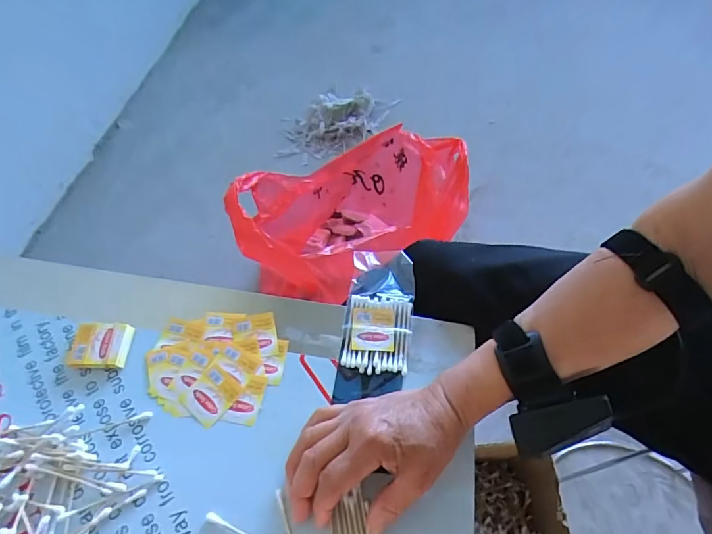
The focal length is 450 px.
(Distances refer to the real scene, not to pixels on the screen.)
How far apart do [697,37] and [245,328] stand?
5.489 ft

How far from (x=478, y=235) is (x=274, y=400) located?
0.894m

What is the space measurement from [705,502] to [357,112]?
1.138 meters

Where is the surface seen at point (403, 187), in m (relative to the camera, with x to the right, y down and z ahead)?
(0.099, -0.165, 0.932)

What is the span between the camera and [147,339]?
1.379 feet

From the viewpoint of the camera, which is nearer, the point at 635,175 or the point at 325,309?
the point at 325,309

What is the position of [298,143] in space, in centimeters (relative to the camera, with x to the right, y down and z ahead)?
(-16.0, -34.3, 124.8)

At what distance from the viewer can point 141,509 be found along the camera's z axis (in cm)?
34.3

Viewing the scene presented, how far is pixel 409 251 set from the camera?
47.4 cm

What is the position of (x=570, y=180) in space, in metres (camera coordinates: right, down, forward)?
(0.571, -0.230, 1.194)

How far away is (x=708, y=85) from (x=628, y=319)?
4.777 ft

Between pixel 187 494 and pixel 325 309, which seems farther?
pixel 325 309

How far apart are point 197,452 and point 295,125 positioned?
3.524 ft

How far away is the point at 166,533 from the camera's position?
336 millimetres

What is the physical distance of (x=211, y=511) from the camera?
0.344 metres

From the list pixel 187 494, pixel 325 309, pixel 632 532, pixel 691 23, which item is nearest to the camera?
pixel 187 494

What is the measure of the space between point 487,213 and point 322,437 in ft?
3.134

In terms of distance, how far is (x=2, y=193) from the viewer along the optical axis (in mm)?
1055

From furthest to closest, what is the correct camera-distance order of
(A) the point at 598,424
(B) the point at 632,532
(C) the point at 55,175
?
(C) the point at 55,175, (B) the point at 632,532, (A) the point at 598,424

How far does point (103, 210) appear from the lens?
1.104 metres

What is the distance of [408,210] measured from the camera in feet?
3.216

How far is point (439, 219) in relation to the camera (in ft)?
2.634
